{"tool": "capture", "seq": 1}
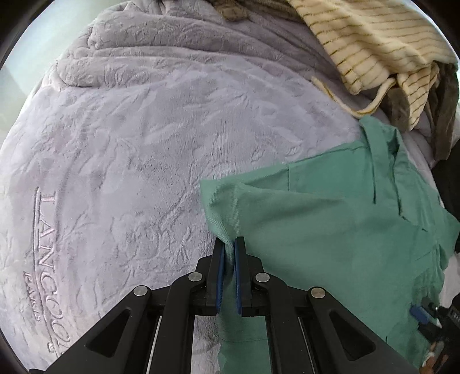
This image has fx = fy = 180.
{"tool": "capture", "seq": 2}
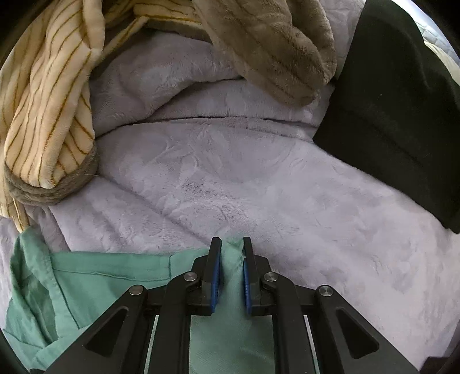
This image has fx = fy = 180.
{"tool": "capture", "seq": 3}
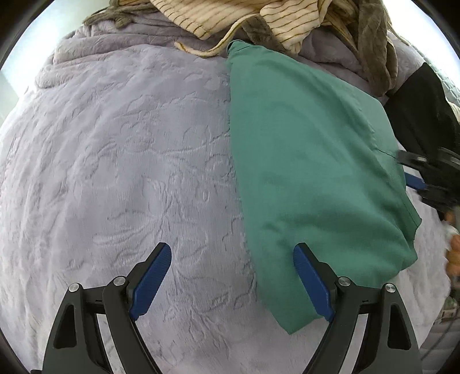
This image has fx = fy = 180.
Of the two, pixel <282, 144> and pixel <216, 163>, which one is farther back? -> Pixel <216, 163>.
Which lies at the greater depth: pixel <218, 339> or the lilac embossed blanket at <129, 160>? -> The lilac embossed blanket at <129, 160>.
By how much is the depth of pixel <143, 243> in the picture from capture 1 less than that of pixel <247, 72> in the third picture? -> 7.2 centimeters.
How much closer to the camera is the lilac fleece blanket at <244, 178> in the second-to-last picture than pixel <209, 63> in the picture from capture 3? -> 10.5 centimeters.
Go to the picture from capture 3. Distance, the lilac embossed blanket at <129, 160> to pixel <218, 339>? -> 19.3 centimeters.
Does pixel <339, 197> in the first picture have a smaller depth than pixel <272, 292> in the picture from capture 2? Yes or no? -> No.
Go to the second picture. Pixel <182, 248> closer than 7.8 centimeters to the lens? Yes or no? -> No.
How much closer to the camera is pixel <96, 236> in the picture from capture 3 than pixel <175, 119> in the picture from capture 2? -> 3.4 centimeters.
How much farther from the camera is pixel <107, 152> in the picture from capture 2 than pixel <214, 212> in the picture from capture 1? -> 2.2 centimeters.
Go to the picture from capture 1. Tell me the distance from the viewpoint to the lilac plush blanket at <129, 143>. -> 14.4 centimeters.
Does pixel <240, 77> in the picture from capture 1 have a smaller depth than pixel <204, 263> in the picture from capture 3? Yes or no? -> No.
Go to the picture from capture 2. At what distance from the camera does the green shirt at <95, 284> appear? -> 9.9 centimeters.
